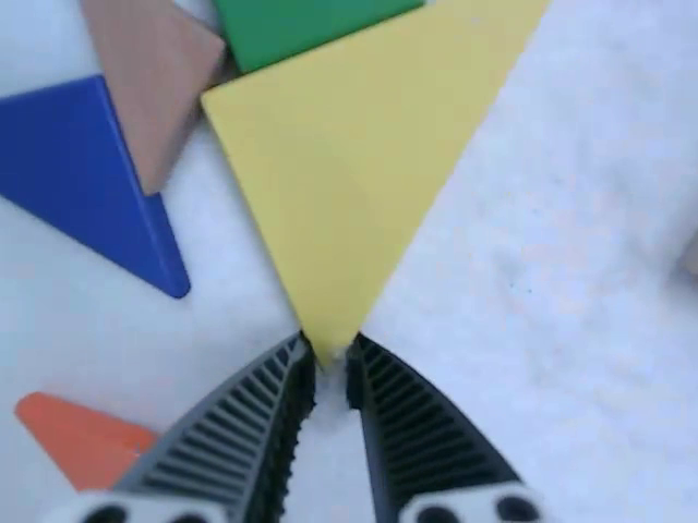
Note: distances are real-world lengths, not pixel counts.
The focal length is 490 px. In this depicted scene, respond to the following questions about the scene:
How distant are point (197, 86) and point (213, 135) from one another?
13 mm

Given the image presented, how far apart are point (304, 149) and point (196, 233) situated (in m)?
0.035

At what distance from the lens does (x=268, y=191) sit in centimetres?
10.1

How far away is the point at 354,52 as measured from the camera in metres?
0.091

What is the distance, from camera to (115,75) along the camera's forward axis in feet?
0.314

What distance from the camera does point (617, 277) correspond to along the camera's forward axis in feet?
0.373

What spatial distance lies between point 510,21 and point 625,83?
0.028 meters

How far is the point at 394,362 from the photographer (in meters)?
0.104

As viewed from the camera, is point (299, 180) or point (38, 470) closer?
point (299, 180)

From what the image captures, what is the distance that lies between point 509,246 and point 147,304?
87 mm

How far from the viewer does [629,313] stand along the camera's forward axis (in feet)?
0.383

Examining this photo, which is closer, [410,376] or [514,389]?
[410,376]

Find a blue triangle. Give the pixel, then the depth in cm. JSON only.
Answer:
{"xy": [86, 163], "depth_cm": 10.2}

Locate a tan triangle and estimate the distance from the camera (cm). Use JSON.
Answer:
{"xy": [152, 77], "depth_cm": 9.5}

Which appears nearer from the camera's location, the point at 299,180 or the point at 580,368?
the point at 299,180

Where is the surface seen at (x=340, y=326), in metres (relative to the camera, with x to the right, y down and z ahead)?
(-0.002, 0.014, 0.112)

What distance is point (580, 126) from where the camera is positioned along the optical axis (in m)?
0.102

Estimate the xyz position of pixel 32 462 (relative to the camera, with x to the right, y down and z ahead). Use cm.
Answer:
(-9.0, 5.6, 14.0)

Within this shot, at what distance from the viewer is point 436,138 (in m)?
0.097

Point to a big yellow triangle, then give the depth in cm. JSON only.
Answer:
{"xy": [360, 185], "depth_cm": 10.1}
